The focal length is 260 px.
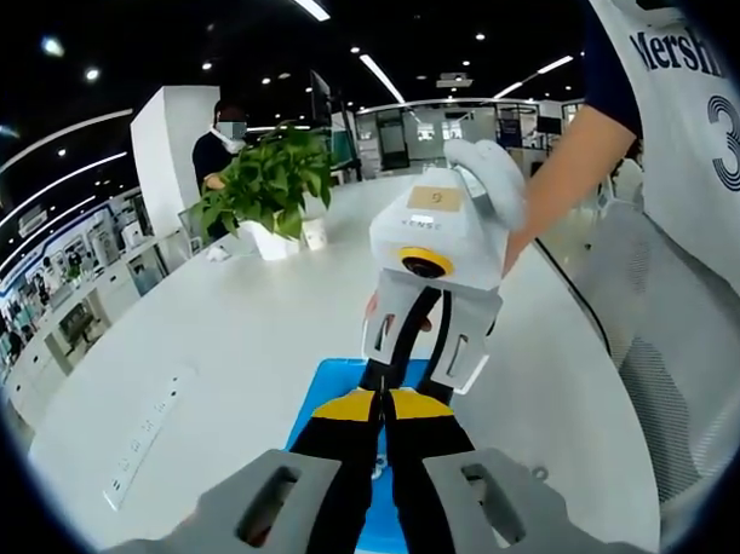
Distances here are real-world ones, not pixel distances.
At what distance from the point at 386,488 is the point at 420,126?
19.830 ft

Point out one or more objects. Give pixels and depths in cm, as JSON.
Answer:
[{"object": "potted plant", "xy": [270, 185], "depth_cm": 48.6}, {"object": "blue container", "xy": [321, 394], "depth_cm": 22.0}]

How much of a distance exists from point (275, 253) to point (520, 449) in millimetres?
656

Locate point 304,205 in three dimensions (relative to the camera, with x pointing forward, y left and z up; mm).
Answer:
(582, 157, 172)

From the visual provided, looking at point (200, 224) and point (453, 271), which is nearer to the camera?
point (453, 271)

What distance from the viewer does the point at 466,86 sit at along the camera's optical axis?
4177mm

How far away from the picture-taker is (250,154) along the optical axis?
54.4 cm

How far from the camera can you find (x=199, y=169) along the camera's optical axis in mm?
1090

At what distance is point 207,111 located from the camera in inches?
90.93

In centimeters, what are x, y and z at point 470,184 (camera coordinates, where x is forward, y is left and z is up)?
(11.8, -5.1, 4.8)

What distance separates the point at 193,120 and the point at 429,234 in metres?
3.526

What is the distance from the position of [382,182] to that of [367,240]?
39.20 inches

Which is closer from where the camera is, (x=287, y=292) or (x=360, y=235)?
(x=287, y=292)

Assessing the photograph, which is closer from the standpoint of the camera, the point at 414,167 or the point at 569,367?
the point at 569,367

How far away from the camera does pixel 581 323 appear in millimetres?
257

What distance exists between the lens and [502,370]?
24.2cm

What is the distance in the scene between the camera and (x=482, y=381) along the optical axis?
9.33 inches

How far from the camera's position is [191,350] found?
1.187 feet
